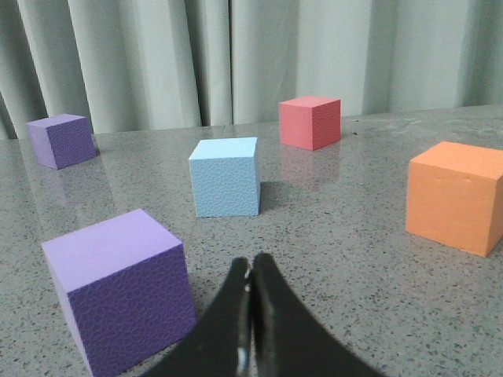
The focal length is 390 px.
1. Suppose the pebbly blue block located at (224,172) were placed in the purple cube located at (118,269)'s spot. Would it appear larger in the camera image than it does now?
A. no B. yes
B
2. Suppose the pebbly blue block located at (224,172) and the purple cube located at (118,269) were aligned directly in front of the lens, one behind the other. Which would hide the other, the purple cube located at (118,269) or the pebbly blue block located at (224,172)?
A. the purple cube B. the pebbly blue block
A
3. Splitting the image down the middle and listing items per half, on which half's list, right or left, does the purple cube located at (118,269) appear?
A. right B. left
B
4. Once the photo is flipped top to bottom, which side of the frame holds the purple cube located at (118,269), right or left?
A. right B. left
B
